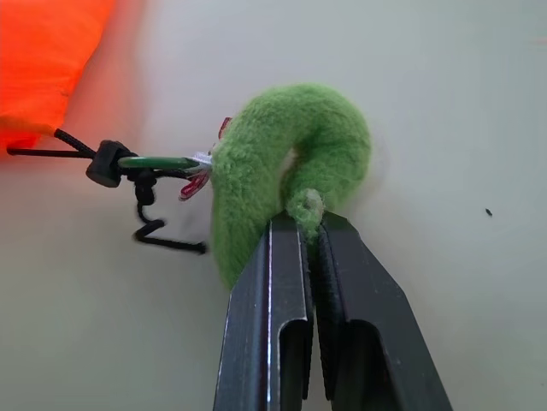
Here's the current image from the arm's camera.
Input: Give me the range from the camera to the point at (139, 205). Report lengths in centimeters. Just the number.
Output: 11.3
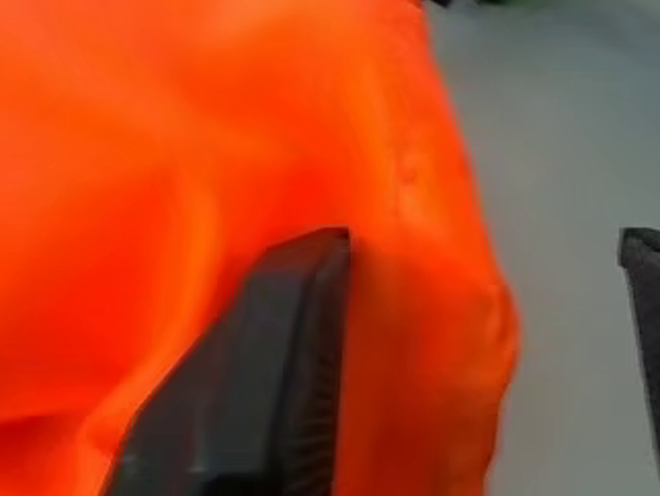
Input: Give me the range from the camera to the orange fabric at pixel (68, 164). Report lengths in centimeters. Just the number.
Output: 10.1
